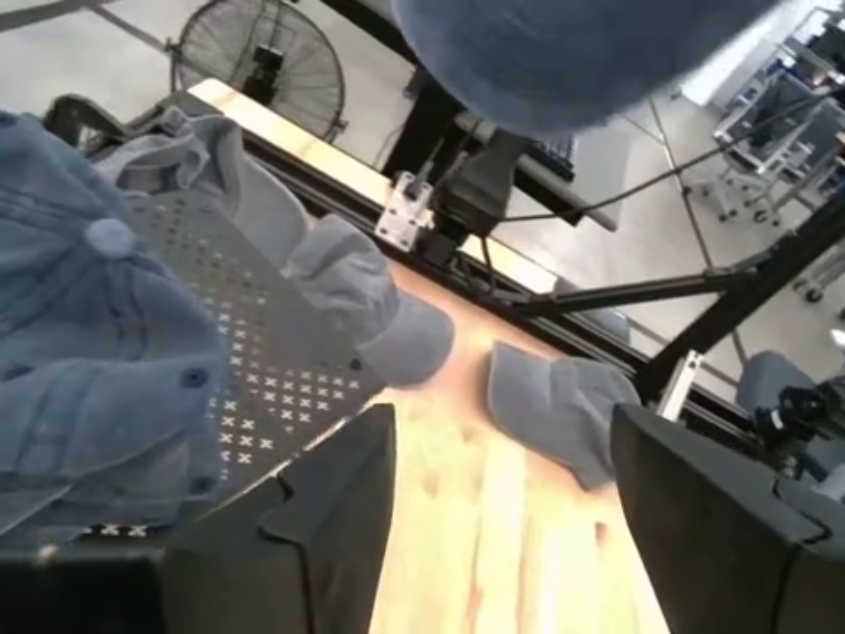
Input: Left or right: which way must the jaws travel to line up with the blue hat @ (74, 291)?
Output: left
Input: Advance the TCP 5 centimetres along its approach direction: would it remain short of the blue hat @ (74, 291)? Reply YES or NO.
Output: YES
